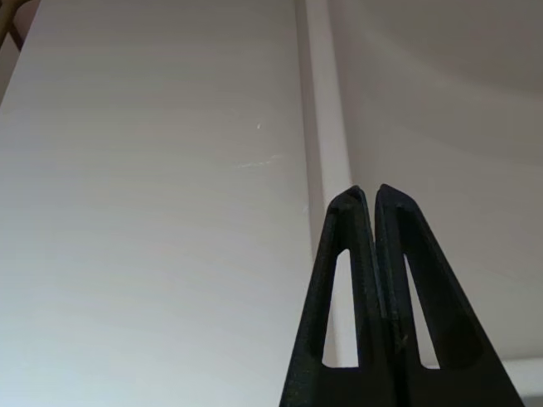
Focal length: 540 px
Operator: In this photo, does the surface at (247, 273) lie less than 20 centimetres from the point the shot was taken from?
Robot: no
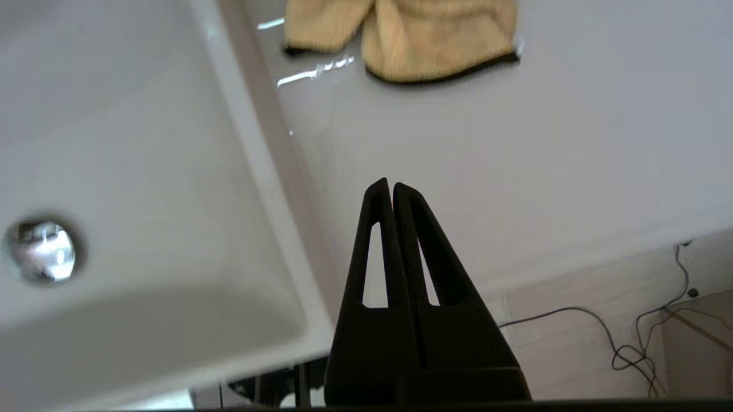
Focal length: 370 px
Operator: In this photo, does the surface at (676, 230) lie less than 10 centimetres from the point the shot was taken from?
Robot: no
